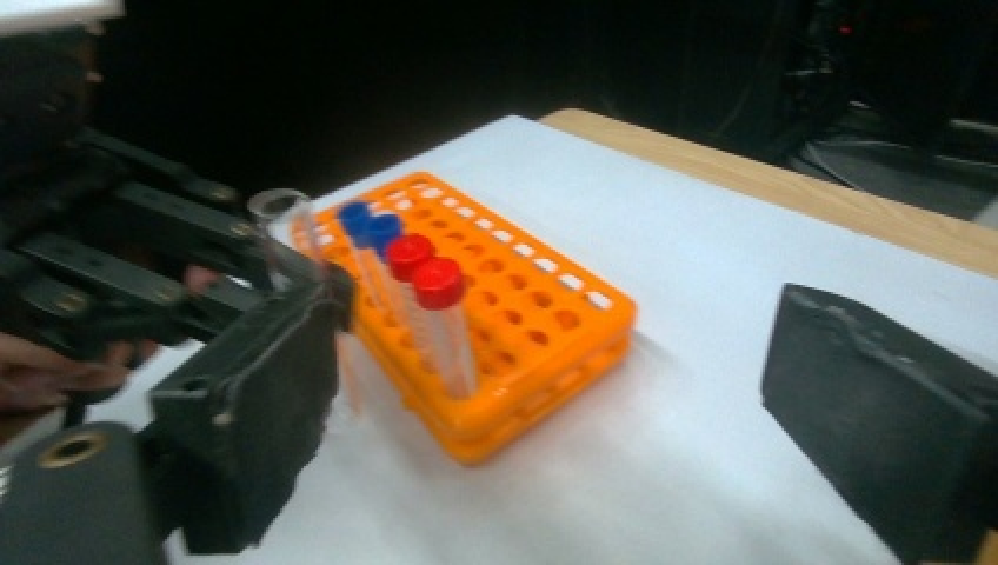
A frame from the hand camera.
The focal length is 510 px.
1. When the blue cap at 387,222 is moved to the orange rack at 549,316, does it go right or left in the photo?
right
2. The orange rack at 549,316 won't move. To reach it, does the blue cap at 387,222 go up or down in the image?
down
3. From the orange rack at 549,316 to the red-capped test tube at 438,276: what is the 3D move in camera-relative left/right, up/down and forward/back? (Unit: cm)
5.0 centimeters left / 2.1 centimeters up / 8.3 centimeters back
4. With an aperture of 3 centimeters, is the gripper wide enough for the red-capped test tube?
yep
